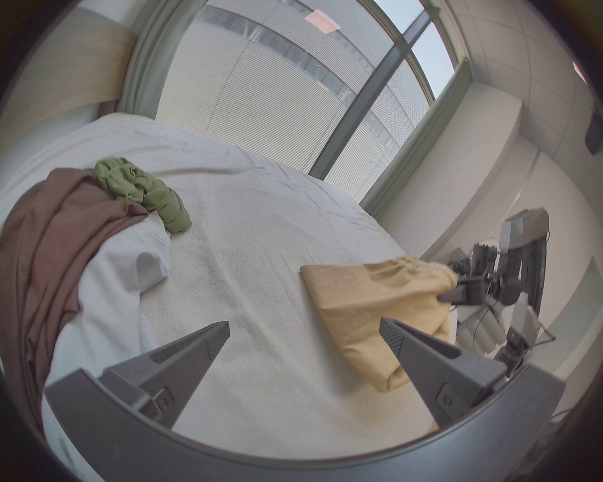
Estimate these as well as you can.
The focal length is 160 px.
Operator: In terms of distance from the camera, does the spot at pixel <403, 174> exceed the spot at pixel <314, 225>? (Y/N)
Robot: Y
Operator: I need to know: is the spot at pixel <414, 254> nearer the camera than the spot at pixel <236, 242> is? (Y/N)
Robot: N
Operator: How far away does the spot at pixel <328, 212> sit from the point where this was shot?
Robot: Approximately 75.0 cm
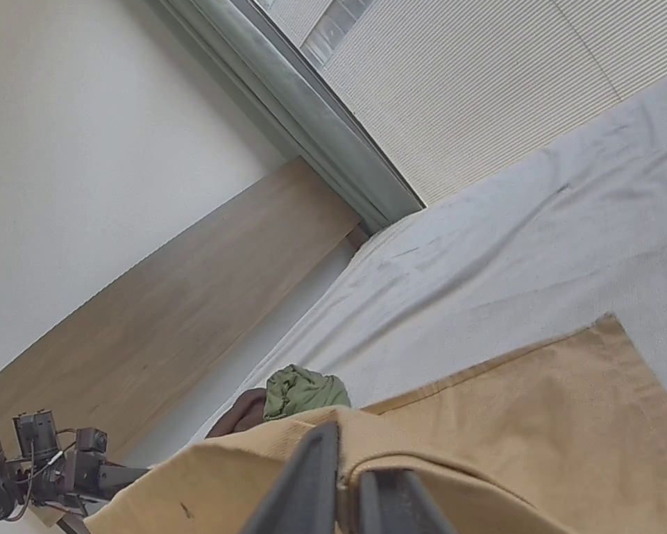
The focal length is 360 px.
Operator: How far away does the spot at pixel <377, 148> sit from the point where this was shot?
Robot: Approximately 143.7 cm
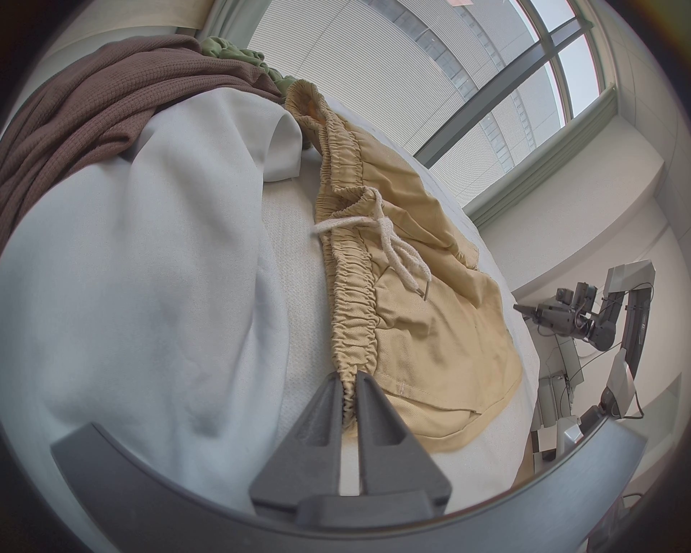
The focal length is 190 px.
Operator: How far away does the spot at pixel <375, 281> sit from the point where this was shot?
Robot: Approximately 12.3 cm
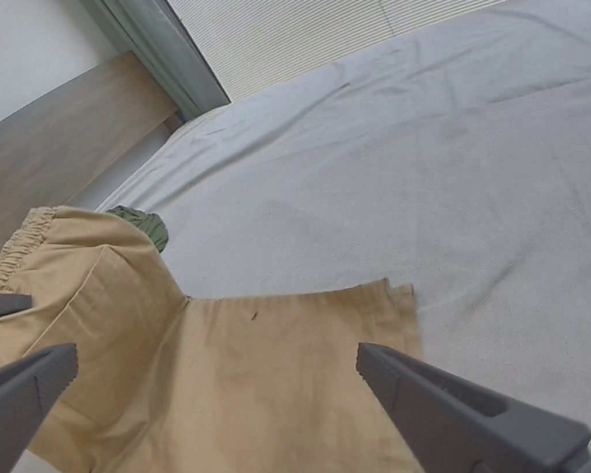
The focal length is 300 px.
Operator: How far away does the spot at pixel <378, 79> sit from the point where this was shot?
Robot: Approximately 63.9 cm
